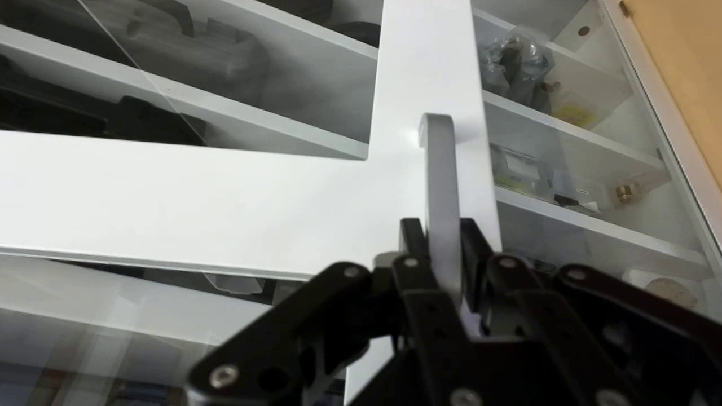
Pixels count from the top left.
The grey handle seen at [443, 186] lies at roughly 17 centimeters from the camera.
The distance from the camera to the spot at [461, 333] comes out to 9 centimeters.
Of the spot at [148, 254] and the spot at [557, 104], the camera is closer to the spot at [148, 254].
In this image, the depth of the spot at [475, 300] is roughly 14 centimeters.
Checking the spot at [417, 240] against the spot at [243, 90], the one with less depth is the spot at [417, 240].
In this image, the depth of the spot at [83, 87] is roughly 46 centimeters.
